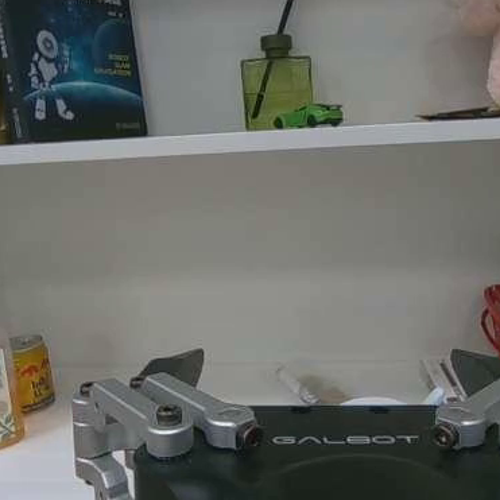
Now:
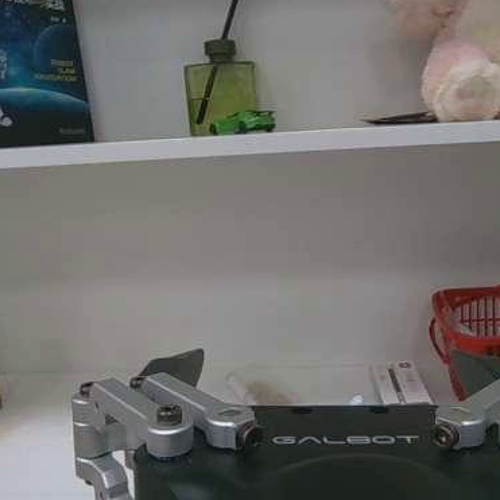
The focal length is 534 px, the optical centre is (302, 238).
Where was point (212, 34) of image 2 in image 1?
[268, 29]
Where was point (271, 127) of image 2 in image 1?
[338, 121]
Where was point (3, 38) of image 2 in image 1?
[66, 32]
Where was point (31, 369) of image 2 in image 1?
[78, 363]
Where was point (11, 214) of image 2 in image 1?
[61, 209]
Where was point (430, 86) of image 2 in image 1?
[498, 81]
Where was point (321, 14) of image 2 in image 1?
[376, 9]
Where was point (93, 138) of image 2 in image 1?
[147, 132]
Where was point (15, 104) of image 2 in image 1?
[77, 98]
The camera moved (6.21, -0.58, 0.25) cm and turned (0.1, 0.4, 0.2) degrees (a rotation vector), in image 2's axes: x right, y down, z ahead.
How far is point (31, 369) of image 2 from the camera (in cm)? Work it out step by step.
Match in image 1: (78, 363)
Lens distortion: small
Without the rotation = (78, 363) rotated by (-0.1, -0.4, -0.2) degrees = (74, 365)
Parallax in x = 74 - 31 = 43 px
Pixels from centre = 74 - 302 = -228 px
Depth = (focal length * move right - pixels from centre * move ahead) / parallax = (534 * 6.21 - (-228) * 0.25) / 43 = (3316.14 - (-57)) / 43 = 3373.14 / 43 = 78.4 cm
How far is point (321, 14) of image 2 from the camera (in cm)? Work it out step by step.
Match in image 1: (376, 9)
Lens distortion: small
Without the rotation = (376, 9) rotated by (-0.1, -0.4, -0.2) degrees = (371, 10)
Parallax in x = 371 - 321 = 50 px
Pixels from centre = 371 - 302 = 69 px
Depth = (focal length * move right - pixels from centre * move ahead) / parallax = (534 * 6.21 - 69 * 0.25) / 50 = (3316.14 - 17.25) / 50 = 3298.89 / 50 = 66.0 cm
